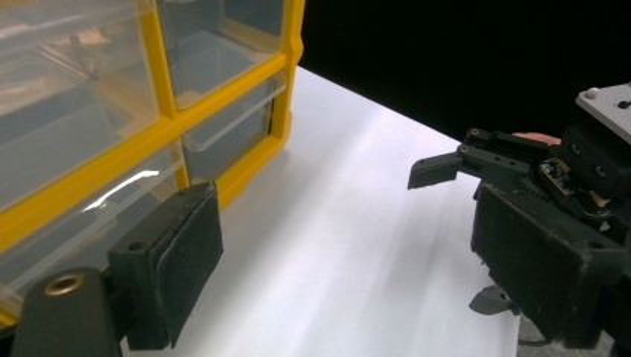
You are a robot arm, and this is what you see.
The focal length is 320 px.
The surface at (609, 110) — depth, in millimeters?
~181 mm
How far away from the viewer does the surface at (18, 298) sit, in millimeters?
~167 mm
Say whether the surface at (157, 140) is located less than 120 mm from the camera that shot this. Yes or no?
no
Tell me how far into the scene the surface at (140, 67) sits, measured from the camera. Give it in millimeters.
~162 mm
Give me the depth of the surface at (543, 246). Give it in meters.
~0.070 m
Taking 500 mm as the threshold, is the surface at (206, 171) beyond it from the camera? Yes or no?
no
